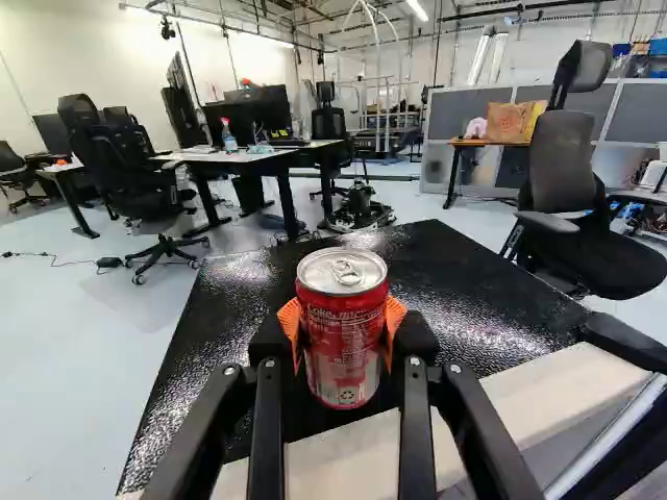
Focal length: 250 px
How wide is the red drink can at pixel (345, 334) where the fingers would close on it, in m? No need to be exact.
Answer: about 0.05 m
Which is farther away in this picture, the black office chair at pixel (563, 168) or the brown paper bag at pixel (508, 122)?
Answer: the brown paper bag
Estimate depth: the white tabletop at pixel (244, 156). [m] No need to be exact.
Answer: about 1.60 m
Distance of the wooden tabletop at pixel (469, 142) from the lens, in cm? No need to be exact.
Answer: about 250 cm
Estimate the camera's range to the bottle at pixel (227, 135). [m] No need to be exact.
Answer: about 1.82 m
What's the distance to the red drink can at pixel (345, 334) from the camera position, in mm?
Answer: about 147 mm
